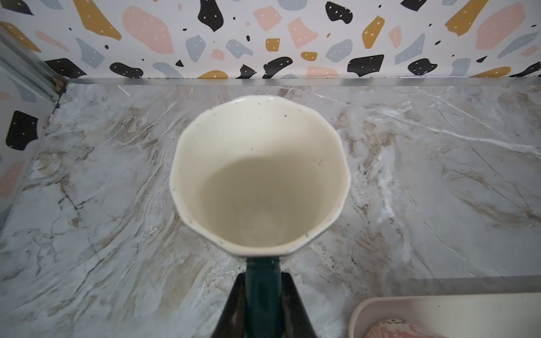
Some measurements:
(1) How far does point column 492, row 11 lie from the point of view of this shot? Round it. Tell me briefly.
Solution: Estimated at 26 centimeters.
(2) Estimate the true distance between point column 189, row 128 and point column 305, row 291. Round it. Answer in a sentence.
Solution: I'd say 19 centimeters.
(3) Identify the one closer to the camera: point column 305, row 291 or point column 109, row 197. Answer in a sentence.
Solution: That would be point column 305, row 291.
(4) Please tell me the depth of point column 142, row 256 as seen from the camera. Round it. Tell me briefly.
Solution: About 22 centimeters.
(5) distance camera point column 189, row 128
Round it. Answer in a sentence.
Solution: The depth is 10 centimeters.
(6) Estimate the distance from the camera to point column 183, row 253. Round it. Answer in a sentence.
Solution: I'd say 22 centimeters.
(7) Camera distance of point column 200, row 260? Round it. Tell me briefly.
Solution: Estimated at 21 centimeters.
